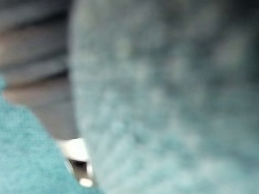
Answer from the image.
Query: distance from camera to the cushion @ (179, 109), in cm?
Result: 4.7 centimetres
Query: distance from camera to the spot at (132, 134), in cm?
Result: 7.8 centimetres
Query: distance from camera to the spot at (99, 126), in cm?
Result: 7.0 centimetres
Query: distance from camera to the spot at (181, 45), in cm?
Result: 4.4 centimetres
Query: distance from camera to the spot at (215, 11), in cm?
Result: 5.1 centimetres
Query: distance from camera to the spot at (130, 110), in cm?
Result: 7.6 centimetres
